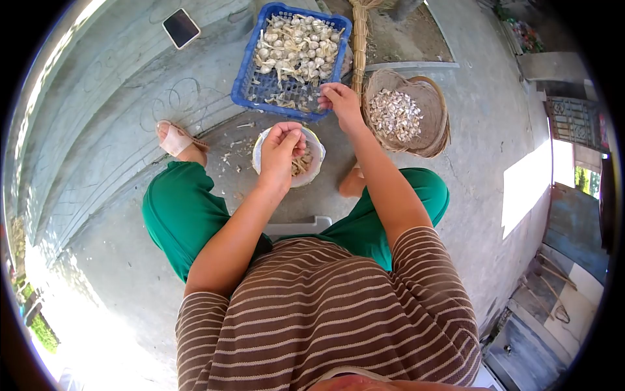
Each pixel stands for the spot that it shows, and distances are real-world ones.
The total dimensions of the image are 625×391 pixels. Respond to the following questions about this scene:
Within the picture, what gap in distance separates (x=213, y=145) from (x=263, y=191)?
57.4cm

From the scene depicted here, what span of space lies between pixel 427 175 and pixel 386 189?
0.420ft

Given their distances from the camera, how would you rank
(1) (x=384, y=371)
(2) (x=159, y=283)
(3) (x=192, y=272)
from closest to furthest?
(1) (x=384, y=371)
(3) (x=192, y=272)
(2) (x=159, y=283)

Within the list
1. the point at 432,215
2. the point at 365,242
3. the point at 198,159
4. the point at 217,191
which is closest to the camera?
the point at 432,215

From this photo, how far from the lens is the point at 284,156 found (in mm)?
306

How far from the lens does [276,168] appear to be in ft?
0.996

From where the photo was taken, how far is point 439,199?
373mm

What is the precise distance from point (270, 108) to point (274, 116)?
27.8 cm

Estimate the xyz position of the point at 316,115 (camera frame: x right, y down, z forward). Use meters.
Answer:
(0.023, -0.231, 0.491)

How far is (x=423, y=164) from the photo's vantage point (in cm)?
90.0

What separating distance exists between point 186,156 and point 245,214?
1.434 ft

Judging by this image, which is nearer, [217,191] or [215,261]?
[215,261]

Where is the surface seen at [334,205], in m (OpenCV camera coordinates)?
(0.115, 0.007, 0.866)

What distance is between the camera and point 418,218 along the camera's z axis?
32.5 cm

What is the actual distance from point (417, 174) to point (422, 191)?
0.041 metres

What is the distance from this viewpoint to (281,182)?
31.3 centimetres

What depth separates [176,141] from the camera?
1.698ft

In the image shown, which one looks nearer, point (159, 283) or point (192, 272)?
point (192, 272)

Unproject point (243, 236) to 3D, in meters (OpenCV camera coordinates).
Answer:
(-0.102, 0.052, 0.302)

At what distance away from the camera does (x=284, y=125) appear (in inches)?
13.17

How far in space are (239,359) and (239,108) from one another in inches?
25.69

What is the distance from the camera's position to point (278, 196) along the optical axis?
1.057ft

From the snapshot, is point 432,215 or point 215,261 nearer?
point 215,261
